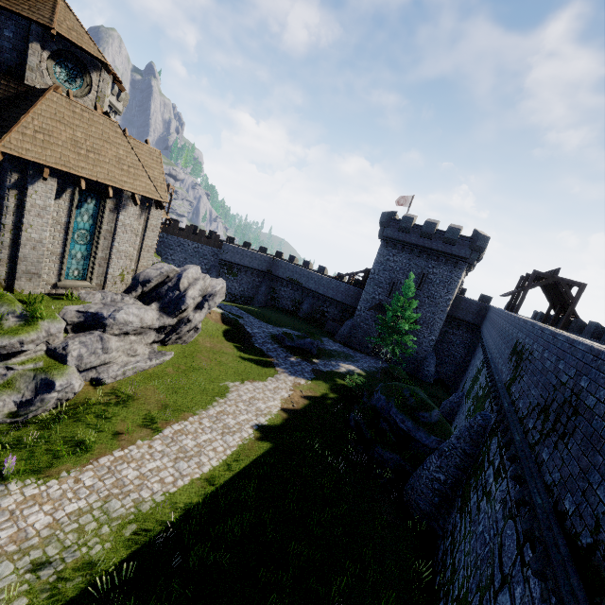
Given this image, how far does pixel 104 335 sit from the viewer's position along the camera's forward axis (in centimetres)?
1488

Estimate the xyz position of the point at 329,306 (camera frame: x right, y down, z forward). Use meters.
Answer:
(3.97, 0.63, 44.53)

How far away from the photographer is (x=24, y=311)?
1270cm

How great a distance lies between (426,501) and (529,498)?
32.5 ft

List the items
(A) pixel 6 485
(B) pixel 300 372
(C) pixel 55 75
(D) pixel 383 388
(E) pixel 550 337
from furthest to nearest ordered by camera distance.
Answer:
(B) pixel 300 372 → (D) pixel 383 388 → (C) pixel 55 75 → (A) pixel 6 485 → (E) pixel 550 337

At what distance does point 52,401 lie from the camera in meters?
12.6

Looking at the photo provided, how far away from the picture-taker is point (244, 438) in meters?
15.5

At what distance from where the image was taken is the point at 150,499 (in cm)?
1080

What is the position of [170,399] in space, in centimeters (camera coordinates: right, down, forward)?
(-708, 521, 1625)

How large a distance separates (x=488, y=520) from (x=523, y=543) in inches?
110

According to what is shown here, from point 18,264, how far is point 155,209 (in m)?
9.12

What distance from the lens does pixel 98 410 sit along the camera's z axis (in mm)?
13516

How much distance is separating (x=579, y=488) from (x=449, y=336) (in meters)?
35.1

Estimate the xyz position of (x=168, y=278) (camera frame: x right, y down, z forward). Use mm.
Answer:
(-8581, -1546, 19406)

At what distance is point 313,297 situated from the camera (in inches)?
1797

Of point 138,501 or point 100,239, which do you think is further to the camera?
point 100,239

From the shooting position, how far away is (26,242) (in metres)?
13.3

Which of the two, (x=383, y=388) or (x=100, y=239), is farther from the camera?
(x=383, y=388)

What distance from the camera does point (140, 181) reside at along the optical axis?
16.5 metres

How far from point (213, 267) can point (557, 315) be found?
1629 inches

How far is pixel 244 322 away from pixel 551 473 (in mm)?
27952

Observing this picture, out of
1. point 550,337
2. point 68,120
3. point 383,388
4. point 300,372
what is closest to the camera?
point 550,337

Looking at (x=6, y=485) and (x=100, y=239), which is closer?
(x=6, y=485)
